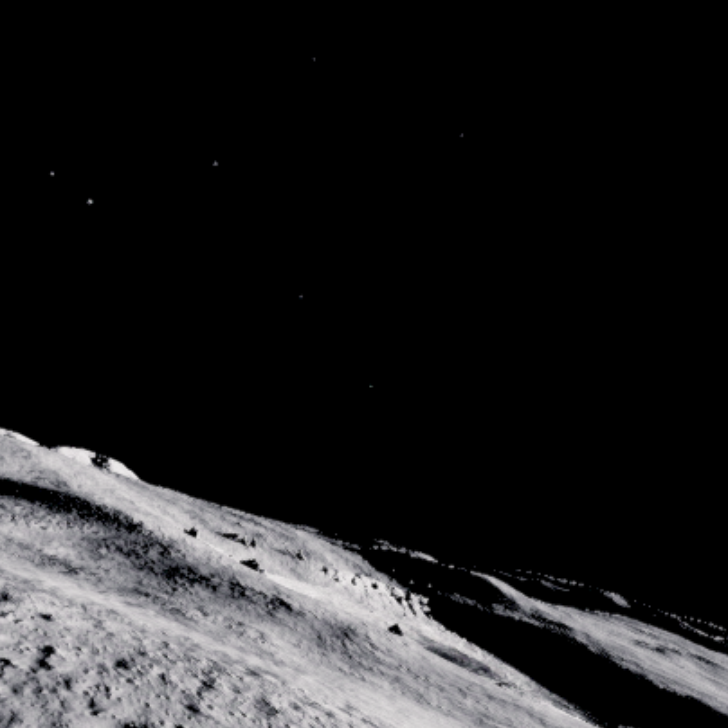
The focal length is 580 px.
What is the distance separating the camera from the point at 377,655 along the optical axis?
55834mm

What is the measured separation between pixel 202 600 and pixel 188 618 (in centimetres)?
1155

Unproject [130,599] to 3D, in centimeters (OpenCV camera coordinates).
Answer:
(-1860, 1978, 4736)

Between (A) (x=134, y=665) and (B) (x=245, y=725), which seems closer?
(B) (x=245, y=725)

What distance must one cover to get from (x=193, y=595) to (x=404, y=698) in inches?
1100

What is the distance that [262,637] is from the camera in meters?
48.8

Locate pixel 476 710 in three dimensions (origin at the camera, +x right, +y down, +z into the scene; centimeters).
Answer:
(918, 2887, 4257)

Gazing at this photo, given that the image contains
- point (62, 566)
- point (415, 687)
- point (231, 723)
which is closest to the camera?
point (231, 723)

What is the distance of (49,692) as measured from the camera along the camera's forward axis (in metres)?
14.2

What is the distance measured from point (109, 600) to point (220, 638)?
783 cm

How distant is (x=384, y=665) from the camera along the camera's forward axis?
170ft

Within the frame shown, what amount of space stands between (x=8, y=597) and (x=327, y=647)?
3663cm

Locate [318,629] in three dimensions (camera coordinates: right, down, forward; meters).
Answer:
(-4.75, 29.03, 58.94)

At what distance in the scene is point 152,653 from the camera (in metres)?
20.7

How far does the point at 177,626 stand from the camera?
3848 centimetres

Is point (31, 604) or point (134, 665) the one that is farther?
point (31, 604)

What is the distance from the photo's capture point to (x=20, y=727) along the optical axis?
477 inches

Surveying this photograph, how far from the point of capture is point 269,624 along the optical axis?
55.0 m

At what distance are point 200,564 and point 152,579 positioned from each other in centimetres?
1646

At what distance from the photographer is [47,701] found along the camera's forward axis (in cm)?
1364

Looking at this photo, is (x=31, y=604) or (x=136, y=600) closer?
(x=31, y=604)

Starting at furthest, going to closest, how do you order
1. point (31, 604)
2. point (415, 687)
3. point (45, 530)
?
point (45, 530) > point (415, 687) > point (31, 604)

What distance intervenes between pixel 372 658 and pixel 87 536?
140 ft
